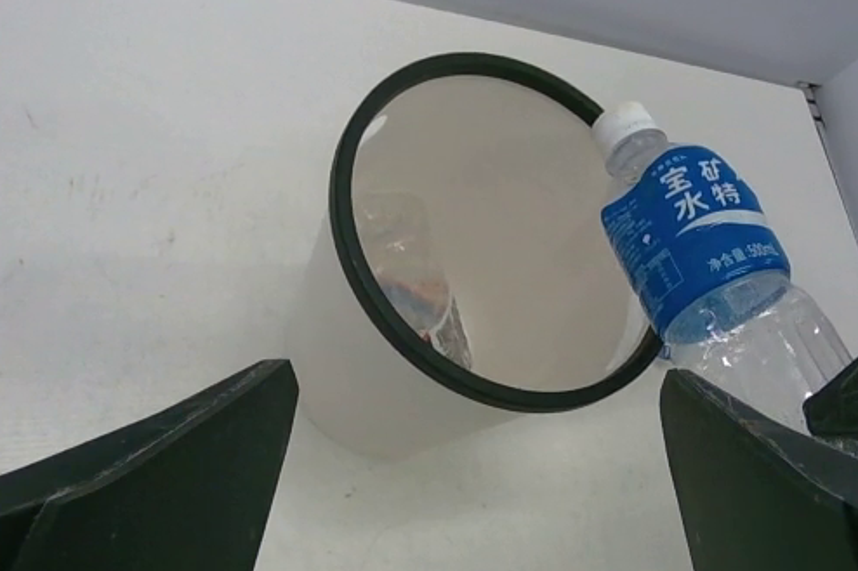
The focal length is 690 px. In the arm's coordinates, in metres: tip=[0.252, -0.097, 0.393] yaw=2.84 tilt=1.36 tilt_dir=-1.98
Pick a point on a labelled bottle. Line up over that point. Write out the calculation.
Labelled bottle: pixel (697, 247)
Going straight down, the gripper lands at: (249, 544)
Offset right in the picture: about 0.121 m
Offset up in the picture: about 0.094 m
Picture right, in the arm's axes = (cos(yaw), sin(yaw)) = (cos(2.84), sin(2.84)) = (-0.955, 0.297)
Picture up, in the arm's axes = (-sin(yaw), cos(yaw)) = (-0.297, -0.955)
Move = offset right * picture right + offset up * picture up = 0.121 * (-0.955, 0.297) + 0.094 * (-0.297, -0.955) = (-0.143, -0.054) m
Target = tip + move = (0.252, -0.097) + (-0.143, -0.054) = (0.109, -0.151) m
Length of the move = sqrt((-0.143)^2 + (-0.054)^2) = 0.153 m
Lined up to begin with (within 0.02 m)? 0.153 >= 0.02, so no
